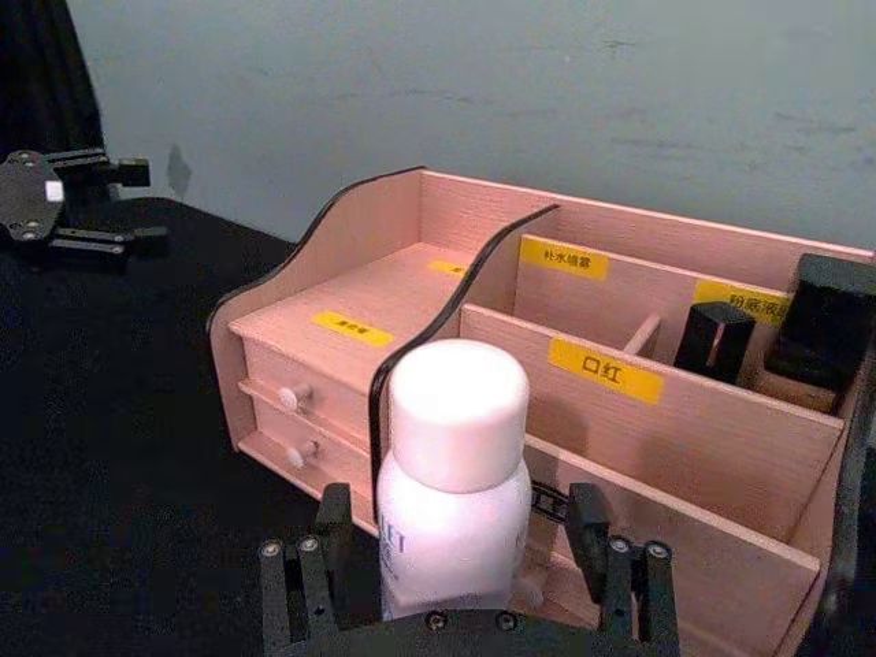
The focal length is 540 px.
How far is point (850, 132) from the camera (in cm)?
29.9
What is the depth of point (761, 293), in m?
0.238
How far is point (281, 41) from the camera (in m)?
0.541
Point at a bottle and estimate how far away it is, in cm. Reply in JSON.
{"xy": [455, 493], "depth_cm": 13.5}
